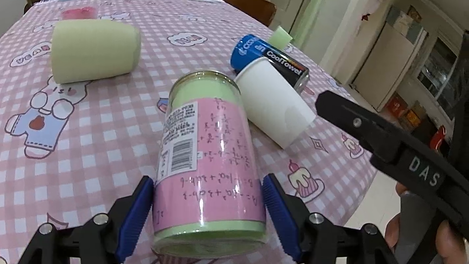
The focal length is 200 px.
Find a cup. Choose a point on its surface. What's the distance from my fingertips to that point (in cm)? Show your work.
Where the fingertips would meet: at (206, 179), depth ≈ 13.1 cm
Cup: at (274, 107), depth ≈ 19.8 cm
Ahead = object depth - fingertip depth = 19.8 - 13.1 = 6.7 cm
Right of the fingertips ≈ 6.8 cm
Down from the fingertips ≈ -5.4 cm
Distance = sqrt(ahead^2 + right^2 + down^2) = sqrt(6.7^2 + 6.8^2 + (-5.4)^2) = 11.0 cm
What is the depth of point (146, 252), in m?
0.12
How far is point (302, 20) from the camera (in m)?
1.87
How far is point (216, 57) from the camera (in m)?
0.35
